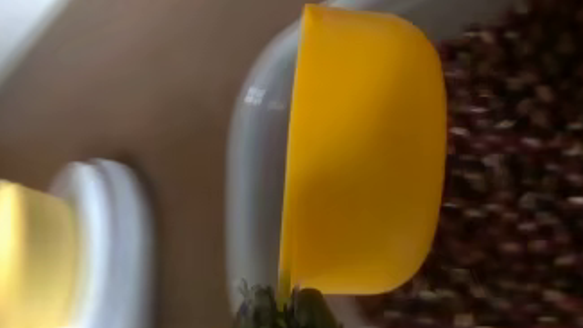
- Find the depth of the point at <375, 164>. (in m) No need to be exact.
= 0.11
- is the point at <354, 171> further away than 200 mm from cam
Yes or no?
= No
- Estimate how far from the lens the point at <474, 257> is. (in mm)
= 178
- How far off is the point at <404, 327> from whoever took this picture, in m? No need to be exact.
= 0.20
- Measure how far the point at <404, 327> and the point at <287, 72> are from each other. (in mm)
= 94
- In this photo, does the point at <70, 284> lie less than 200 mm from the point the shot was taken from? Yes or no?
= No
